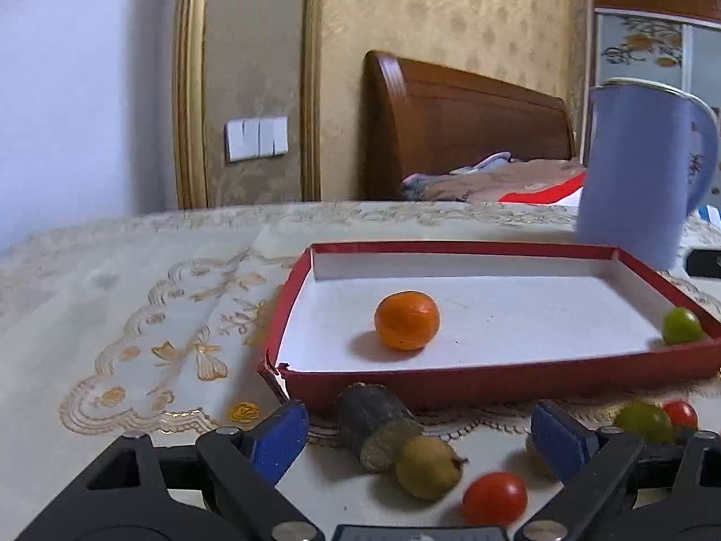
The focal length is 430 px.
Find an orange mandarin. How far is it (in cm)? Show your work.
Position in the image: (408, 319)
Opposite edges: (373, 322), (440, 322)
Size in pixels = 440 − 373 = 67 px
Real size ≈ 4.4 cm
Depth = focal length × real size ÷ size in pixels = 430 × 4.4 ÷ 67 = 28.2 cm
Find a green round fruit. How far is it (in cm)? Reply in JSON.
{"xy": [645, 422], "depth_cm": 19.3}
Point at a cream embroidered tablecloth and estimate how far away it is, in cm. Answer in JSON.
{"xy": [111, 324], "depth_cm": 29.5}
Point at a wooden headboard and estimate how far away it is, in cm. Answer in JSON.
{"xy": [465, 124], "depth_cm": 153.7}
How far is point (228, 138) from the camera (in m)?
0.860
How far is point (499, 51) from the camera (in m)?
1.786
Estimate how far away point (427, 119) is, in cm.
134.6
